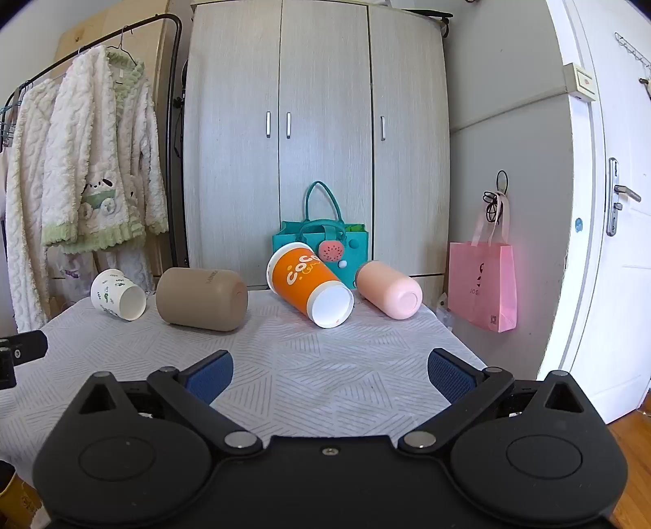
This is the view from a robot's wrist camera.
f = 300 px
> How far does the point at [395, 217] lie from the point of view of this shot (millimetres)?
Approximately 1143 mm.
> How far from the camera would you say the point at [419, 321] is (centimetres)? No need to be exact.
Approximately 40 cm.
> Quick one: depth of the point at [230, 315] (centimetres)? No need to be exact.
Approximately 34 cm.
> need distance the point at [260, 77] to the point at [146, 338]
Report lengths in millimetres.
Approximately 992 mm.
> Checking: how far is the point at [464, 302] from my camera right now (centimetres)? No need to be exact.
Approximately 99 cm.
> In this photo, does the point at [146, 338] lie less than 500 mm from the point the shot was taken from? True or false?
True.
